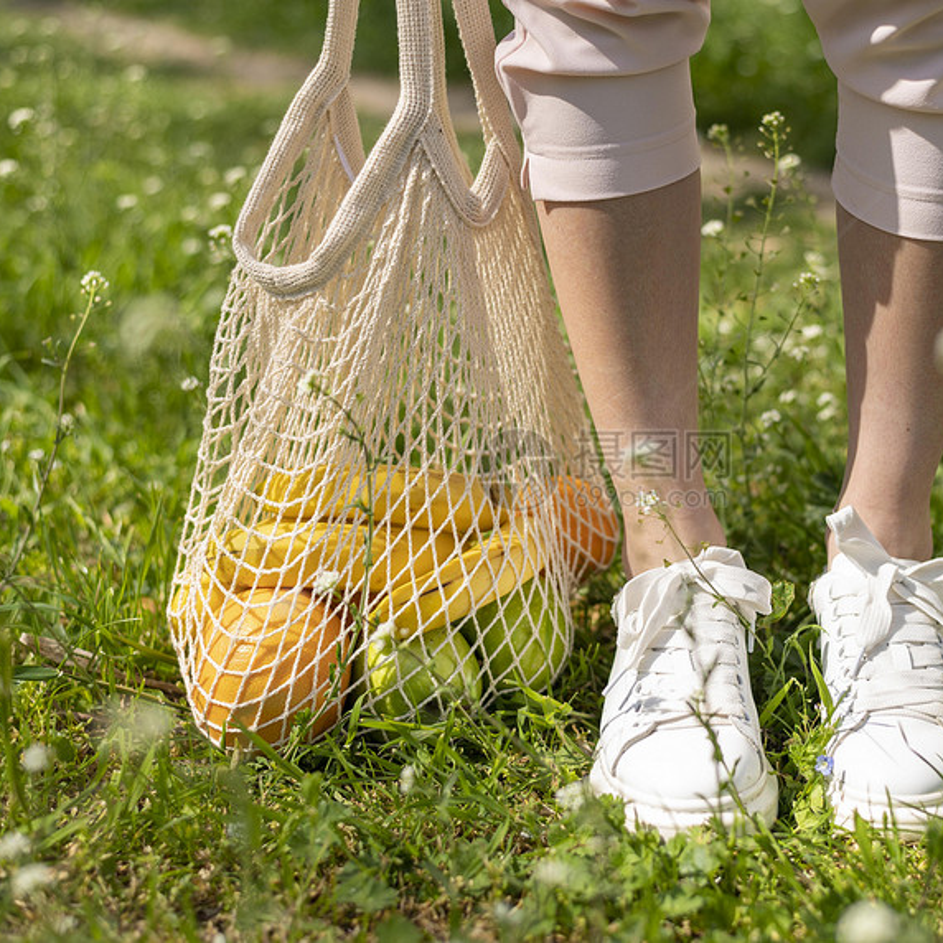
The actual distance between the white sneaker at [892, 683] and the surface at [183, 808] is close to 39.7cm.
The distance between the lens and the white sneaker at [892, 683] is 102.4cm.
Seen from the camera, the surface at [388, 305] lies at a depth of 103.2cm.
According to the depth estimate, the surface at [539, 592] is 113.1cm from the camera.
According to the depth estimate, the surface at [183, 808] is 99.2cm from the camera.
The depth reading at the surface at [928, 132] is 99.1cm.
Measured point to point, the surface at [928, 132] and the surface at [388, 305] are 31.4cm apart.
